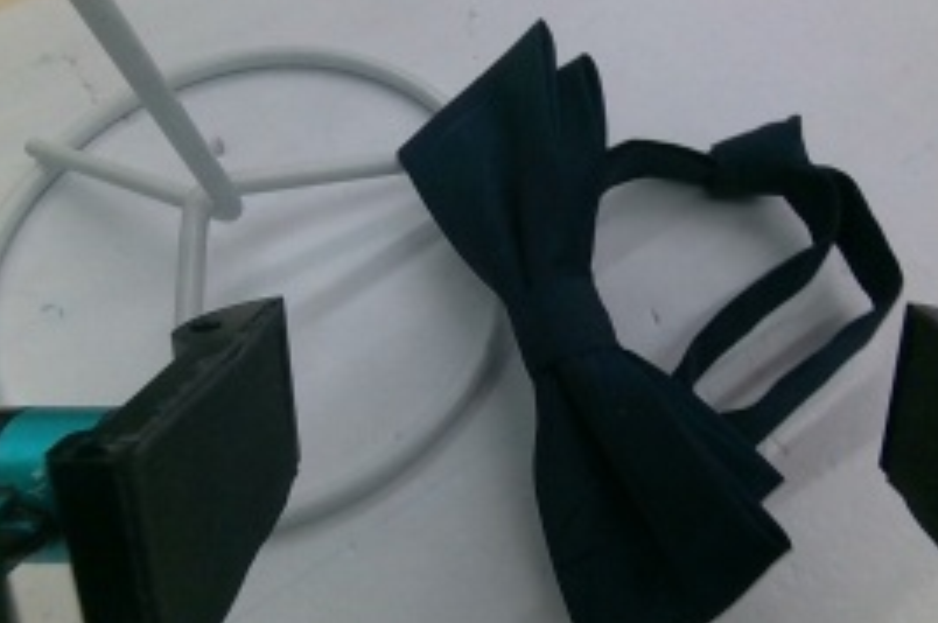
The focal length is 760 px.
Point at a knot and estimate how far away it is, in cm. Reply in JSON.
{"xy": [558, 313], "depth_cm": 14.8}
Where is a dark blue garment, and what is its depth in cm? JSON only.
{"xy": [656, 481], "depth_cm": 12.8}
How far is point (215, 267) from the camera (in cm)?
19.2
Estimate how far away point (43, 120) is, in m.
0.217
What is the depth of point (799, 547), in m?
0.156
